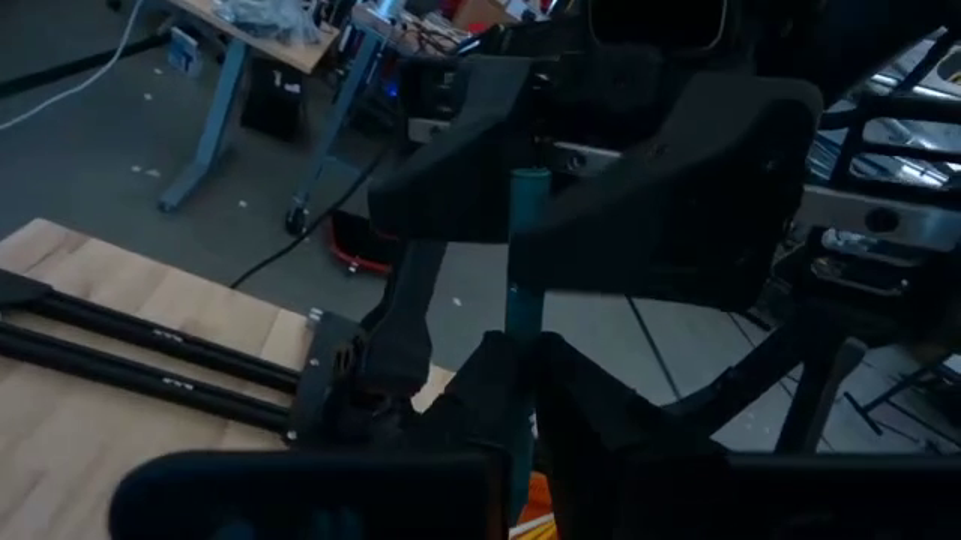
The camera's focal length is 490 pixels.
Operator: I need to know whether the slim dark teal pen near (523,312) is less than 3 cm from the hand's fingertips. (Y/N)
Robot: Y.
